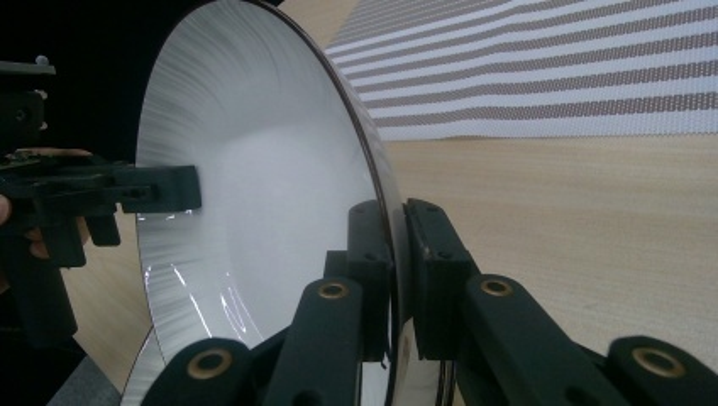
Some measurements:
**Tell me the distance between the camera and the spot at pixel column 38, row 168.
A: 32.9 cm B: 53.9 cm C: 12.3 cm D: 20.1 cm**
D

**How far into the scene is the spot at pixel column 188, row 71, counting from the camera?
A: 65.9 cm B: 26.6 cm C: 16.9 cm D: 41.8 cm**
C

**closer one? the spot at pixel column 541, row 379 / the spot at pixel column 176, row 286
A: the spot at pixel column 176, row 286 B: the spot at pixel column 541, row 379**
B

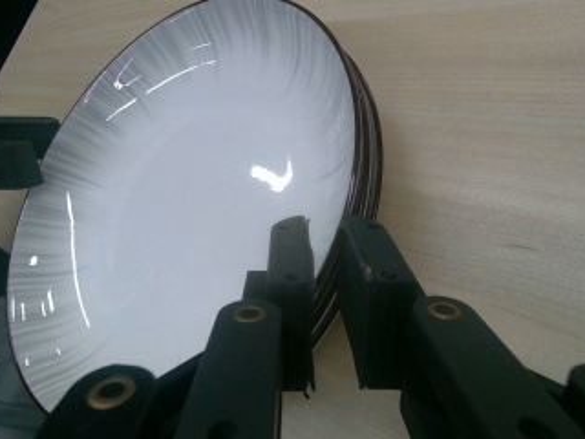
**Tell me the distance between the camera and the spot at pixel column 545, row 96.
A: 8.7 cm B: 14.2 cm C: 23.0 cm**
B

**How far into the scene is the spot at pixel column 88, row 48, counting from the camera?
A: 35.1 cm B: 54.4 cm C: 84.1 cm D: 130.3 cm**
A

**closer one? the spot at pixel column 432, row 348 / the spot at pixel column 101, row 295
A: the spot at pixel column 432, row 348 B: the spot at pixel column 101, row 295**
A

